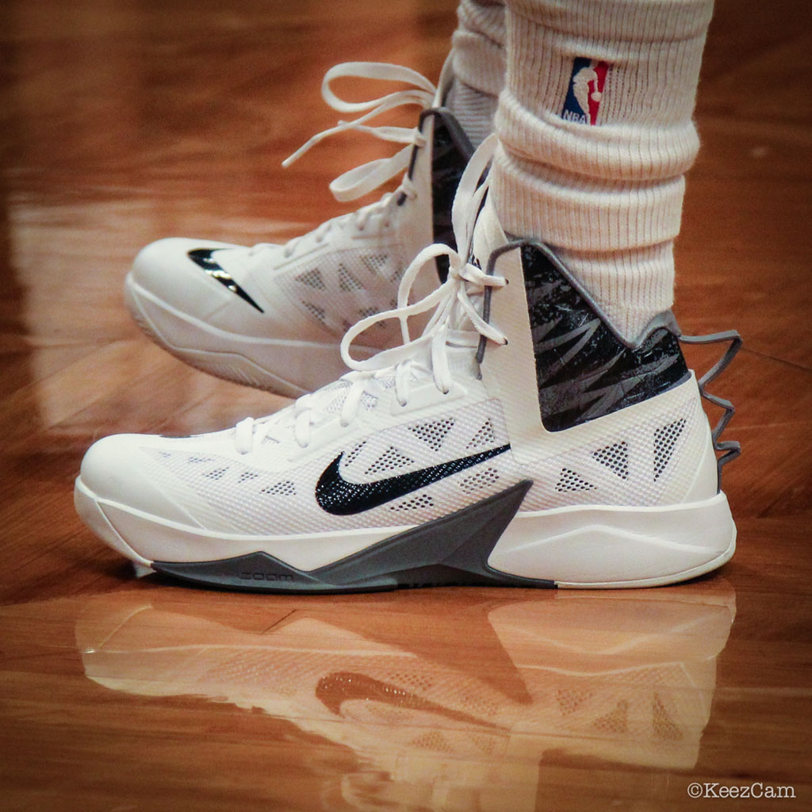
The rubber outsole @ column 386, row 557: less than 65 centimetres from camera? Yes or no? no
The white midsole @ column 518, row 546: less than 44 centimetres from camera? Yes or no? no
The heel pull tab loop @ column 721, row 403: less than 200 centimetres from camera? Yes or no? yes
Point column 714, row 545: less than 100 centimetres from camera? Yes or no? yes
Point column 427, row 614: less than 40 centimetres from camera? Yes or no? no
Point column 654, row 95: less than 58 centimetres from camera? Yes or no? no
